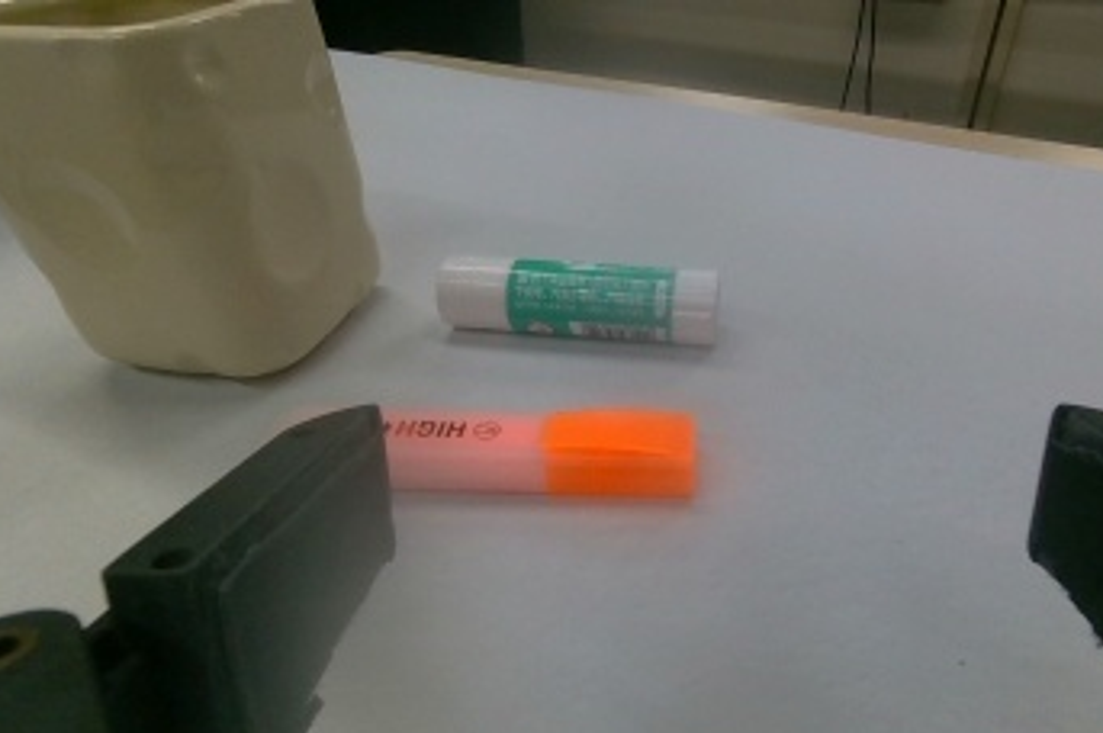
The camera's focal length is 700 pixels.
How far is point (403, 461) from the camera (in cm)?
18.5
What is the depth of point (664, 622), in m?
0.157
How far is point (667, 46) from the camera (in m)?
1.522
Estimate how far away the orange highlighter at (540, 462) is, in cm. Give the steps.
Actual size ~ 2.0 cm
Edges: (540, 416), (540, 490)
Apparent size = 490 - 416 = 74 px
Depth = focal length * actual size / apparent size = 700 * 2.0 / 74 = 18.9 cm
